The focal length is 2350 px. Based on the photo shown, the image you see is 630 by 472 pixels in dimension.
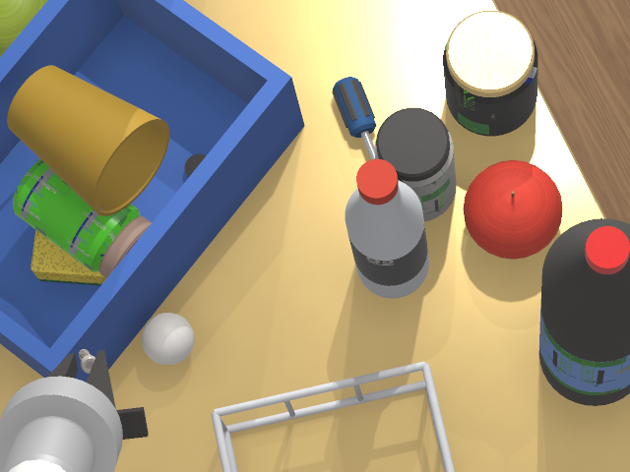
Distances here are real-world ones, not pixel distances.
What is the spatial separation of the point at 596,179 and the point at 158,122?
974 mm

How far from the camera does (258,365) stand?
6.308ft

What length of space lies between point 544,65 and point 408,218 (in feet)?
3.30

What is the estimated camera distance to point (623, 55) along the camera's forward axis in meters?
2.74

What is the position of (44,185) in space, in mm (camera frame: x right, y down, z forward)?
(-215, -40, 1873)

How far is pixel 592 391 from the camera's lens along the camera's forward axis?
184.1 centimetres

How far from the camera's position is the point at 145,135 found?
6.161ft

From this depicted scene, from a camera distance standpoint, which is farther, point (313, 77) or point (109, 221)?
point (313, 77)

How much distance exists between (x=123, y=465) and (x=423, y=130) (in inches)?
14.47

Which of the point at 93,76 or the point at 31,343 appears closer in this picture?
the point at 31,343

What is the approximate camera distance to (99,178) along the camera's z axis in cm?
180.9

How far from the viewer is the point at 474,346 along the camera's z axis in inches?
75.27

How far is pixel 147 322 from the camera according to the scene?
6.367ft

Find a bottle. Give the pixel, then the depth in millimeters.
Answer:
(387, 232), 1776 millimeters

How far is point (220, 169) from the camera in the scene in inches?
72.96

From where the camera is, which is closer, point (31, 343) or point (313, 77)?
point (31, 343)

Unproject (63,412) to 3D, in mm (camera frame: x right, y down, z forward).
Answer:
(-164, 115, 1534)

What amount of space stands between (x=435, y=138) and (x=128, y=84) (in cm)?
30.5
